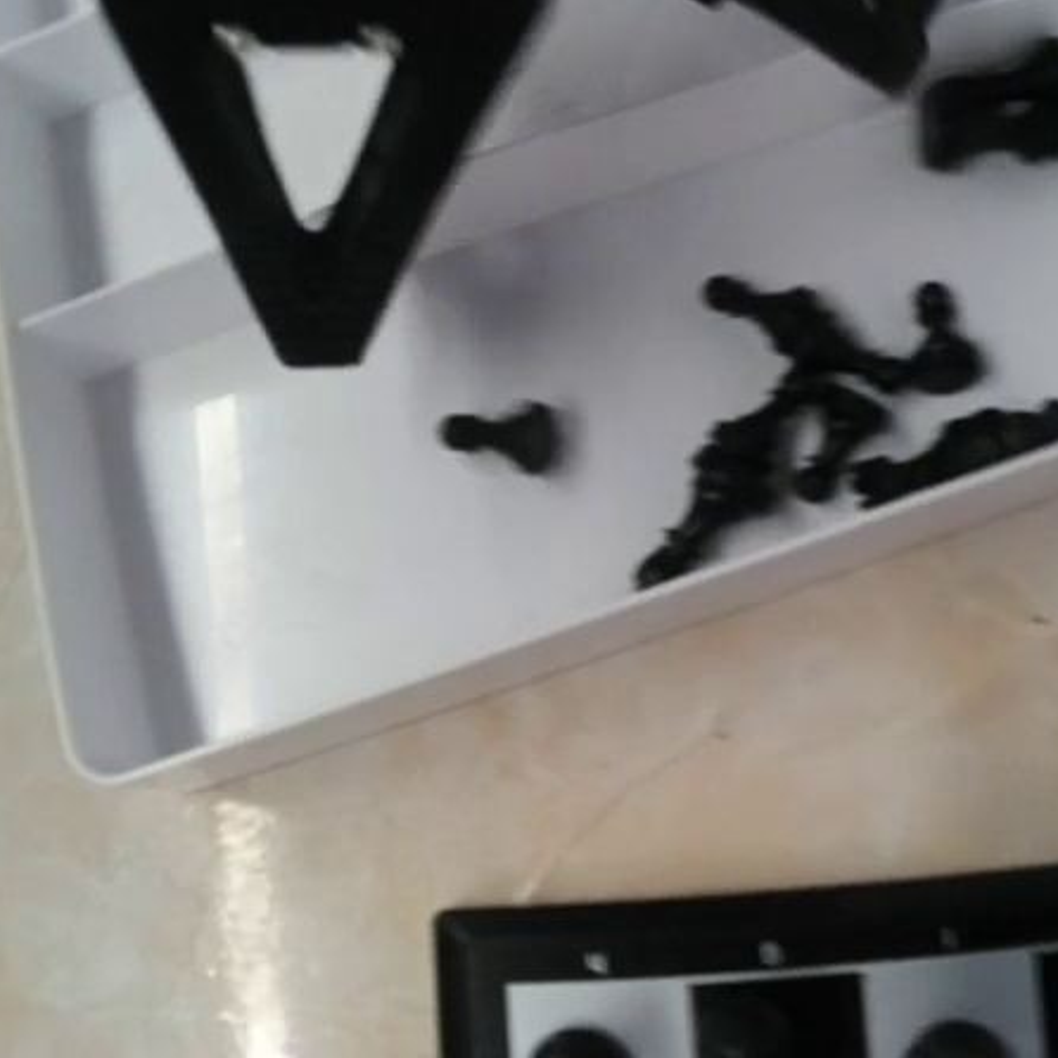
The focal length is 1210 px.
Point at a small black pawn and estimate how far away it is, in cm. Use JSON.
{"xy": [530, 440], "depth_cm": 24.8}
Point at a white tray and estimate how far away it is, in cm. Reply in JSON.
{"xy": [281, 577], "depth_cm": 25.1}
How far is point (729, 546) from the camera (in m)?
0.245
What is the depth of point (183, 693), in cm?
24.4
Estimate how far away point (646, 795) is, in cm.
23.6
